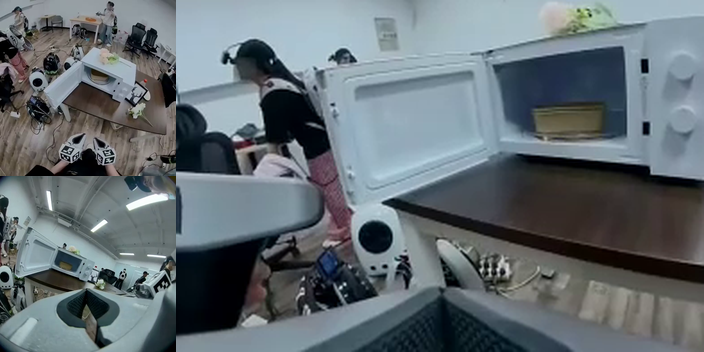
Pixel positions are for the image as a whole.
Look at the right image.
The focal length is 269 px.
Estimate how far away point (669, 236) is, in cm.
26.0
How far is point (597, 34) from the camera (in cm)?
40.6
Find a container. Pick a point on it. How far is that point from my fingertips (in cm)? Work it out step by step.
Where the fingertips would meet: pixel (435, 287), depth ≈ 10.7 cm
Container: pixel (568, 122), depth ≈ 55.9 cm
Forward = object depth − fingertip depth = 55.9 − 10.7 = 45.2 cm
Right of the fingertips ≈ 26.2 cm
Down from the fingertips ≈ -13.6 cm
Straight-line distance = √(forward² + right² + down²) = √(45.2² + 26.2² + (-13.6)²) = 54.0 cm
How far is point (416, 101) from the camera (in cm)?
50.3
